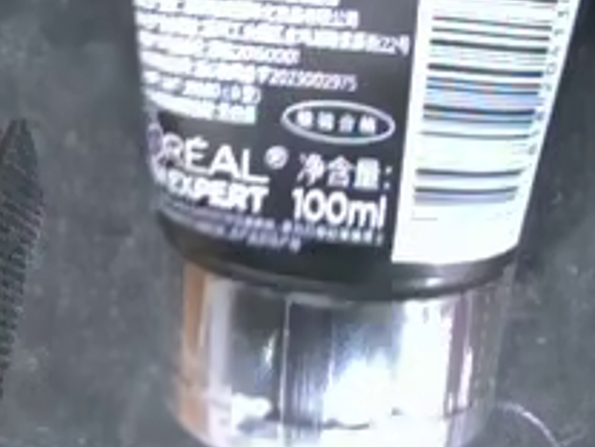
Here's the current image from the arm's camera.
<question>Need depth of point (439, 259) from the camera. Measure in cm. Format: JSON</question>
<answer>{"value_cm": 10.1}</answer>
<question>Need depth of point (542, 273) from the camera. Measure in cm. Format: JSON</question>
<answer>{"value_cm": 14.5}</answer>
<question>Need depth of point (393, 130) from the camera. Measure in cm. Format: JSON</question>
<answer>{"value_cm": 9.4}</answer>
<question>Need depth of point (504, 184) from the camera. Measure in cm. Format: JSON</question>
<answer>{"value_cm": 9.9}</answer>
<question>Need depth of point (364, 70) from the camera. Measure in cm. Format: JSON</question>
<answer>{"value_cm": 9.1}</answer>
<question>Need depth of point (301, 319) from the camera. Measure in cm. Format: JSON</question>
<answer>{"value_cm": 10.5}</answer>
